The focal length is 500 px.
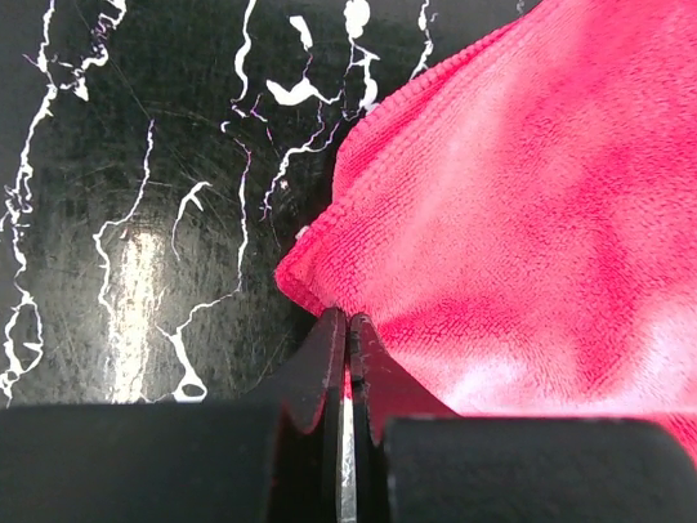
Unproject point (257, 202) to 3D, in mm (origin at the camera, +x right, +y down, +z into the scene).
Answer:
(-31, -20, 170)

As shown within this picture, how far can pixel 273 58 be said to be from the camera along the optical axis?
16.7cm

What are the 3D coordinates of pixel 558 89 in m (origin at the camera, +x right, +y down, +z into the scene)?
(0.074, -0.060, 0.174)

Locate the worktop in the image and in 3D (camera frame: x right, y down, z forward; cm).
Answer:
[137, 144], at (-6.8, -3.8, 16.3)

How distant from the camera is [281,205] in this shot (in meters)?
0.172

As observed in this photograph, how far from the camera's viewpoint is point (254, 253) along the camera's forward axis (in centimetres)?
17.1

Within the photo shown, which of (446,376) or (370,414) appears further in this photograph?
(446,376)

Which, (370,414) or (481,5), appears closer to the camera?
(370,414)

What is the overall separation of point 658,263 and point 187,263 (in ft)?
0.538

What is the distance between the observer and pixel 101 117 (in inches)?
6.34

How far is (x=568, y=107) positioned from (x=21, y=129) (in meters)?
0.181

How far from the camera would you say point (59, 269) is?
0.533ft

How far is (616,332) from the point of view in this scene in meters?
0.172

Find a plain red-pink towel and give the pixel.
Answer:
[548, 209]

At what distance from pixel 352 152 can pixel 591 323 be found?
0.334 feet

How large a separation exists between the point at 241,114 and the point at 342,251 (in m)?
0.059

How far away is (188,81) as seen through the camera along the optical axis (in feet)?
0.538

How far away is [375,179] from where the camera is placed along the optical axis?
15.7cm
